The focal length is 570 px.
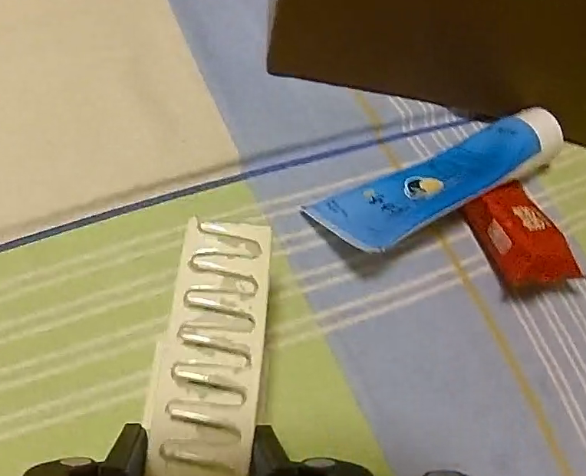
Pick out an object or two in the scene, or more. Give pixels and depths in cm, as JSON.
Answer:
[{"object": "white blister pack", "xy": [212, 349], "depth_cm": 15.1}]

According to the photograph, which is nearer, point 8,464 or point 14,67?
point 8,464

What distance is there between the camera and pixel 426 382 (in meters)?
0.220

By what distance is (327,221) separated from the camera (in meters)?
0.235

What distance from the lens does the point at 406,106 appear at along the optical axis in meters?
0.291

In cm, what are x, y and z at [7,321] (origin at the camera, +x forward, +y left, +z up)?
(19.9, 11.0, -3.1)

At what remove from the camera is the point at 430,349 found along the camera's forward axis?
0.745ft

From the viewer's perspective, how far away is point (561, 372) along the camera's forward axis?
0.770 ft

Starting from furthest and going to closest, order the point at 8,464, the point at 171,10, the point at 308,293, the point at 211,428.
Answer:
the point at 171,10, the point at 308,293, the point at 8,464, the point at 211,428

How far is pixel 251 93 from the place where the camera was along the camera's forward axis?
0.903ft

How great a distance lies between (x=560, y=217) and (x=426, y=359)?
0.118 meters

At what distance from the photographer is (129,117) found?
10.05 inches

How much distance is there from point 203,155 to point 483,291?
13.8 centimetres

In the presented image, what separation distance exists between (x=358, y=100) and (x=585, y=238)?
5.47 inches

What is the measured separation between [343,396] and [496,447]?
0.228ft

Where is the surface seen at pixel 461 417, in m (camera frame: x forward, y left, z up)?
(0.216, -0.070, -0.070)

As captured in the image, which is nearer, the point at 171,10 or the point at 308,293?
the point at 308,293

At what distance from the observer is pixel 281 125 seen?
26.8 cm
